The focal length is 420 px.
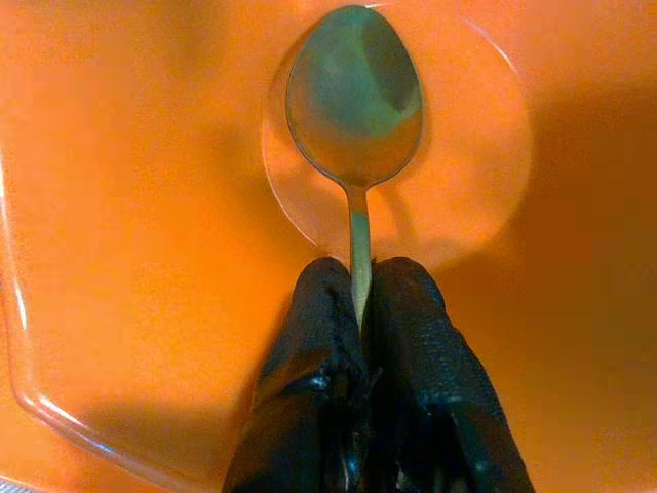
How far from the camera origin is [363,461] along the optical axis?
2.50 inches

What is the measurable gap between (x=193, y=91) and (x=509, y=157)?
10.2cm

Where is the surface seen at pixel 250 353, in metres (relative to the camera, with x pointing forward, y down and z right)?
(0.093, 0.025, -0.017)

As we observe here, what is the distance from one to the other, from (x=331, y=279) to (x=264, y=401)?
2.6 cm

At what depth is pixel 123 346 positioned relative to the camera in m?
0.083

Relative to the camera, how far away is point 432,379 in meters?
0.061

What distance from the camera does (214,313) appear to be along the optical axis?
0.097m

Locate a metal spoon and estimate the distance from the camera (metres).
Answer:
[355,102], 0.120 metres

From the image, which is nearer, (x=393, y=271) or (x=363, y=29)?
(x=393, y=271)

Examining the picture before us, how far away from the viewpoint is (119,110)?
0.098m

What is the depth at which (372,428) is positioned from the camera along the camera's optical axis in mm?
68

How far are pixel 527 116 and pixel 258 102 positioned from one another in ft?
0.290

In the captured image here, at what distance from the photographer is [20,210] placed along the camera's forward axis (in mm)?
78

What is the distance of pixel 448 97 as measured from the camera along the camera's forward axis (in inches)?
5.32

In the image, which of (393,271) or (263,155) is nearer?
(393,271)

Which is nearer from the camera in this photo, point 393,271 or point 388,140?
point 393,271

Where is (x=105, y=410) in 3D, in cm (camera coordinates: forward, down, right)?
(7.7, 3.1, -4.2)

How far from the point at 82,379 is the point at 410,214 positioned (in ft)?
0.330
